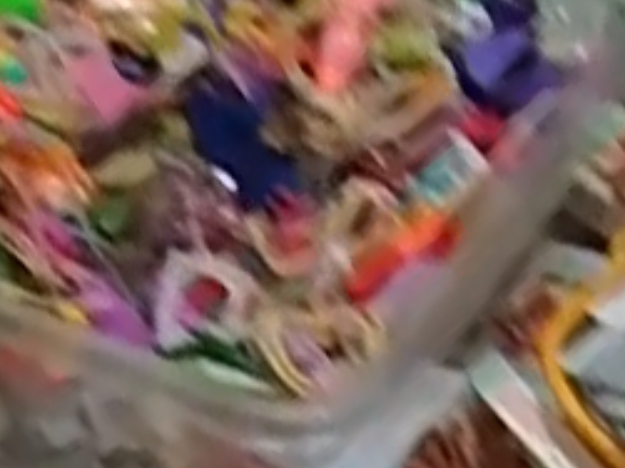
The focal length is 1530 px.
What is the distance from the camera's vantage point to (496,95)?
0.648 m

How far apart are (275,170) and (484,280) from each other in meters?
0.108

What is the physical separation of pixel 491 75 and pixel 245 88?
4.10 inches

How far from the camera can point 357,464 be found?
52.5cm

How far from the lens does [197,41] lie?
623 millimetres

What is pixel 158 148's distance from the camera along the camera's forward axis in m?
0.607

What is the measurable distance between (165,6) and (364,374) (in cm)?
19.7

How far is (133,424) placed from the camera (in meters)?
0.568

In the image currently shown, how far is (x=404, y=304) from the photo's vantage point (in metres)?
0.582

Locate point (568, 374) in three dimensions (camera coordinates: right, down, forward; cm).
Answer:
(9.7, 5.3, 57.8)

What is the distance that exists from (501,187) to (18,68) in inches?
7.92

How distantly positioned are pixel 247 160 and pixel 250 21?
0.224 ft

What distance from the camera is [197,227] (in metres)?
0.609

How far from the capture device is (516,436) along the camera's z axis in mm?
590

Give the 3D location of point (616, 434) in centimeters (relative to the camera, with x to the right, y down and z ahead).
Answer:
(11.0, 7.3, 55.7)

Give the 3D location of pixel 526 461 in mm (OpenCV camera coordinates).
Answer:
(84, 90, 600)

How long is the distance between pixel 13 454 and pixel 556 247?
0.908 feet

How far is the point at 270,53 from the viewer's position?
0.641 m
